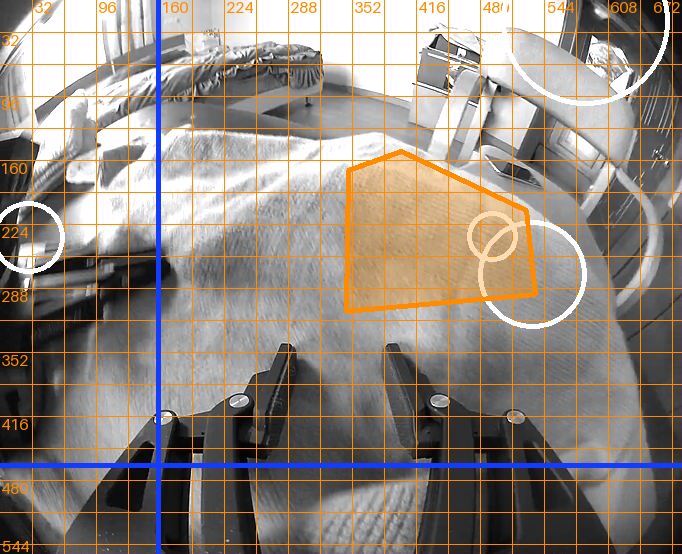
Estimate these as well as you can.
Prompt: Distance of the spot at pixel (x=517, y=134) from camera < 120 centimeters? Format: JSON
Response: {"answer": false}

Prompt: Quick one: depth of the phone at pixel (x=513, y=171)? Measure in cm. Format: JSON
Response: {"answer_cm": 46.5}

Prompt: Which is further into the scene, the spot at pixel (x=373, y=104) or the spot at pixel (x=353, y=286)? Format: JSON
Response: {"answer": "spot at pixel (x=373, y=104)"}

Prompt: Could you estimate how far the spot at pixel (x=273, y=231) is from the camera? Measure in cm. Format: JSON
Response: {"answer_cm": 13.6}

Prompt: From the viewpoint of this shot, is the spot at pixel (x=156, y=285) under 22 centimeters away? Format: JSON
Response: {"answer": true}

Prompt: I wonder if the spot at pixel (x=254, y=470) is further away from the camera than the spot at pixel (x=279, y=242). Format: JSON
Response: {"answer": false}

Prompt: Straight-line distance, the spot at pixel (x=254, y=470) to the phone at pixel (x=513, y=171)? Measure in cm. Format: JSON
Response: {"answer_cm": 68.0}

